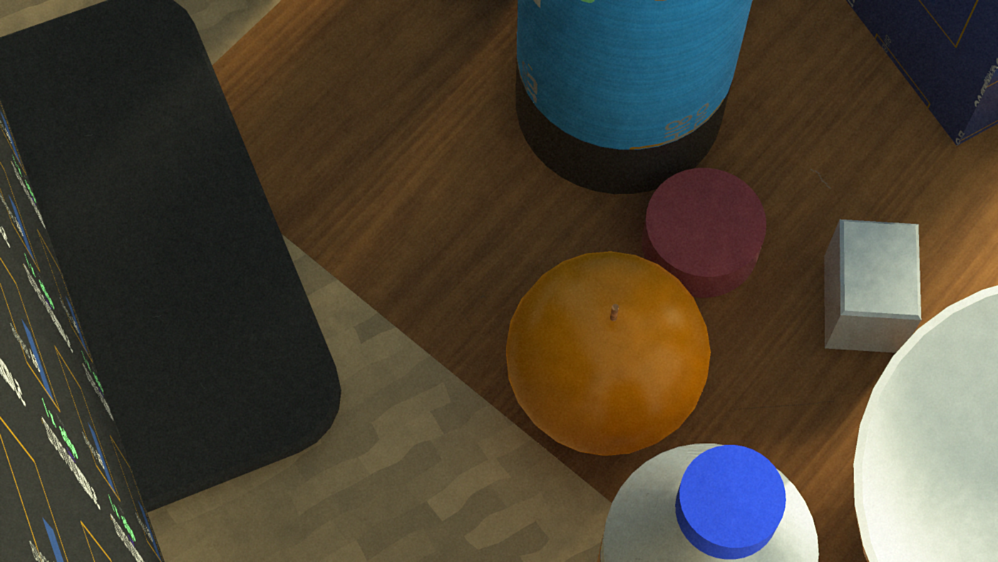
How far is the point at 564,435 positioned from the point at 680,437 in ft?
0.206

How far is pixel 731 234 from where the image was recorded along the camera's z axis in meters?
0.708

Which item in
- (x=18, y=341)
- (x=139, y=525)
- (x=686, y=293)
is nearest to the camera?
(x=18, y=341)

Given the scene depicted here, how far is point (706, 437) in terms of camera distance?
697 millimetres

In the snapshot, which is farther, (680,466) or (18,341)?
(680,466)

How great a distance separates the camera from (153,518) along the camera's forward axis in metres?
0.683

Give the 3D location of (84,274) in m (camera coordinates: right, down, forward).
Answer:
(-0.165, -0.002, 0.712)

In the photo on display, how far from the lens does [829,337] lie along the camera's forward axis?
2.299 ft

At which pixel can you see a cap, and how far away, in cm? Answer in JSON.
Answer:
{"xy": [705, 230], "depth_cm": 70.8}

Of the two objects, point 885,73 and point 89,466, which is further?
point 885,73

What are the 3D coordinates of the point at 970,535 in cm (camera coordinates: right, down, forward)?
(17.9, 9.6, 67.8)

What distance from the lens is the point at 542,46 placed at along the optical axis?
663 mm

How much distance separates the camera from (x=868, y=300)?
679 millimetres

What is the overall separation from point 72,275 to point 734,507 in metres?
0.324

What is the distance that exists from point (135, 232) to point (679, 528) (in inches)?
11.69

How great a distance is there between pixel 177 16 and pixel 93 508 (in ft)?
1.237

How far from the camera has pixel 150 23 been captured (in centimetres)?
75.8

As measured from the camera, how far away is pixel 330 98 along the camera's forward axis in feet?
2.479
